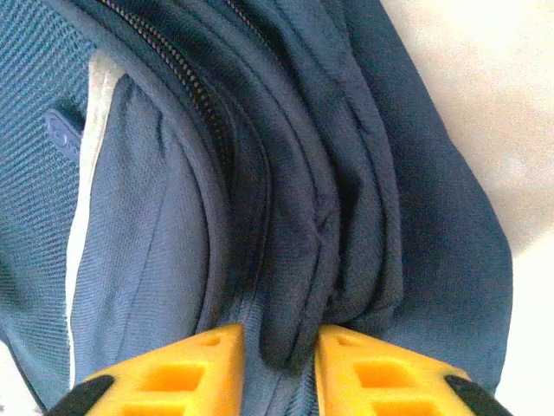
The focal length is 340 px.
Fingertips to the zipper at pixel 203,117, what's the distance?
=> Estimated at 6.4 cm.
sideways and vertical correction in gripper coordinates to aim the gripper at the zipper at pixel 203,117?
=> Go 2.0 cm left and 5.5 cm up.
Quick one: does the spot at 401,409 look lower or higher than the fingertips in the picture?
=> In the picture, the spot at 401,409 appears lower than the fingertips.
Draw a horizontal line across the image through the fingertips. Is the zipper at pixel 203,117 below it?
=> No.
